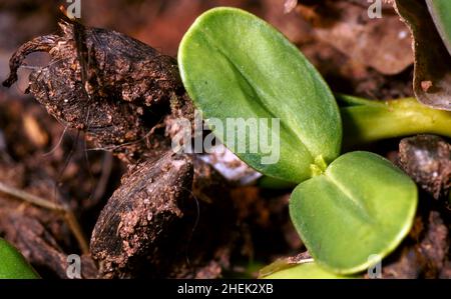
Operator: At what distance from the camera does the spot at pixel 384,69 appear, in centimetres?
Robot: I'd say 9.8 centimetres.
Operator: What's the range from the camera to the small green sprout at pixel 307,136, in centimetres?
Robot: 7.9 centimetres, roughly.
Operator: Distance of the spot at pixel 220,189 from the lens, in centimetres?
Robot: 8.8 centimetres.
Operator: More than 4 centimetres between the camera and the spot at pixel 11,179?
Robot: Yes.
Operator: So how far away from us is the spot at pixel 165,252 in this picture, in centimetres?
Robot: Close to 8.6 centimetres.
